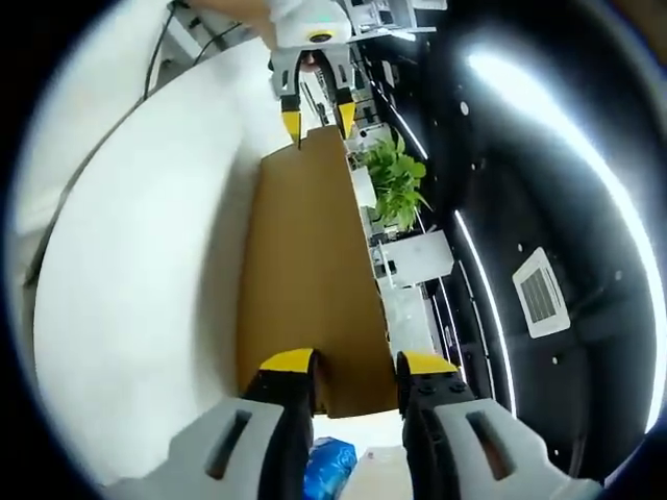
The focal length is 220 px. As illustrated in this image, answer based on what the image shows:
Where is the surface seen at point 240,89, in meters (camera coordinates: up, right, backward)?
(0.235, -0.158, -0.214)

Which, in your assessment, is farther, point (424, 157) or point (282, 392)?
point (424, 157)

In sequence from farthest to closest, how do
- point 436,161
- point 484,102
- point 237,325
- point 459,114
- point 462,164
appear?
1. point 436,161
2. point 462,164
3. point 459,114
4. point 484,102
5. point 237,325

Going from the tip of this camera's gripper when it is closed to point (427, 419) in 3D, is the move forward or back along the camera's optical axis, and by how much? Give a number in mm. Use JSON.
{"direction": "back", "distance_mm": 73}

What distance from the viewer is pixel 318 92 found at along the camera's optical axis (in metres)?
1.012

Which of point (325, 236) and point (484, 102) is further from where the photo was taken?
point (484, 102)

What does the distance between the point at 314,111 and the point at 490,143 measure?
8.793 ft

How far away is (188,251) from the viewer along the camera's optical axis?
120 mm

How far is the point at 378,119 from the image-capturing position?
503.9 centimetres

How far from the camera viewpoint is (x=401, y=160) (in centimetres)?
74.4

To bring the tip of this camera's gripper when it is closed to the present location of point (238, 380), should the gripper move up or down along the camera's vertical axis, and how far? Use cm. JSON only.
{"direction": "down", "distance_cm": 3.8}

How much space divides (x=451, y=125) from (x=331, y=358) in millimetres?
4093

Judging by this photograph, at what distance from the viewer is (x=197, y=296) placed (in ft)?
0.393

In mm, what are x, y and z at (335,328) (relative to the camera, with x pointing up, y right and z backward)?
(-44, -10, -126)

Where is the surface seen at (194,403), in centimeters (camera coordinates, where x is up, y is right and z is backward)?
(-9.0, -9.5, -8.2)

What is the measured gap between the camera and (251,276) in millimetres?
166

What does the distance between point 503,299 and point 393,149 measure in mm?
3382

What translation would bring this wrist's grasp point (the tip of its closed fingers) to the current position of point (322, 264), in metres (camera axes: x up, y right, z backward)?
(0.048, -0.031, -0.024)

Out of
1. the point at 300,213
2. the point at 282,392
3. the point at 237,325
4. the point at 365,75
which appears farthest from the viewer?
the point at 365,75

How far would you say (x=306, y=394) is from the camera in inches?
2.77

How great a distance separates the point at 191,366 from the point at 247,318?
60mm

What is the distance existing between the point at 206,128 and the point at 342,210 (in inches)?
6.27

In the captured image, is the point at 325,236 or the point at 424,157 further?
the point at 424,157

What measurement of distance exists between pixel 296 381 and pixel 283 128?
16.85 inches

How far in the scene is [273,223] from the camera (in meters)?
0.187

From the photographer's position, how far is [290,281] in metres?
0.152

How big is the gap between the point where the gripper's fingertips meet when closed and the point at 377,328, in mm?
16
